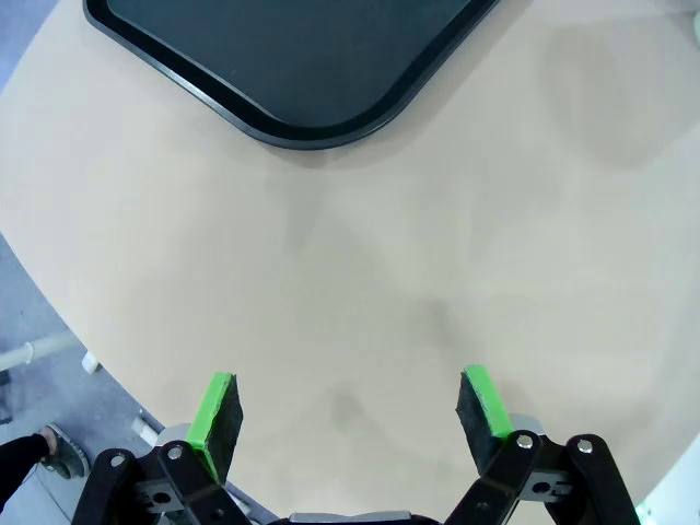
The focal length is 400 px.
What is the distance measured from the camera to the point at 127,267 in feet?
0.708

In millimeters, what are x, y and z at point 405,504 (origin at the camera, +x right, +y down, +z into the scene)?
(34, 144, 213)

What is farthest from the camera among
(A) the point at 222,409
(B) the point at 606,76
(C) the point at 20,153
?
(C) the point at 20,153

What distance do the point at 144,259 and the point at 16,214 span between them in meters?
0.139

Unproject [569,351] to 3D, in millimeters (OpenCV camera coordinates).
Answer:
(123, 45, 196)

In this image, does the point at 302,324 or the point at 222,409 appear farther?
the point at 302,324

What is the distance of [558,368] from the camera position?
198 mm

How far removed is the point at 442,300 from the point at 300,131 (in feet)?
0.371

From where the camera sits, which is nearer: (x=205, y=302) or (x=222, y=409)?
(x=222, y=409)

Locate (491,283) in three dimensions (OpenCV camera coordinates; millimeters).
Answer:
(74, 7, 197)

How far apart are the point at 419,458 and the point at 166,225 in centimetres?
19.8

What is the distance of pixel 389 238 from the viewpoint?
0.200 meters

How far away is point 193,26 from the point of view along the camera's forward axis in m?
0.195

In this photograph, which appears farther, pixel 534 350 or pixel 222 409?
pixel 534 350

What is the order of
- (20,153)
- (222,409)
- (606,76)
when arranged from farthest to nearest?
(20,153), (606,76), (222,409)

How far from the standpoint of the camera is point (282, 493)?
22.0cm

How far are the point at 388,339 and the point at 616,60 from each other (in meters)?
0.218

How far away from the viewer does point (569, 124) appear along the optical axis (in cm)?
18.5

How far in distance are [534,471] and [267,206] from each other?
173 mm

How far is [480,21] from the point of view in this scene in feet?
0.602

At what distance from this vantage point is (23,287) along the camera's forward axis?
1205 mm

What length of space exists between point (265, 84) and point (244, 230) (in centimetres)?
8.0

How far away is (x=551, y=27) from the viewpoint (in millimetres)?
179
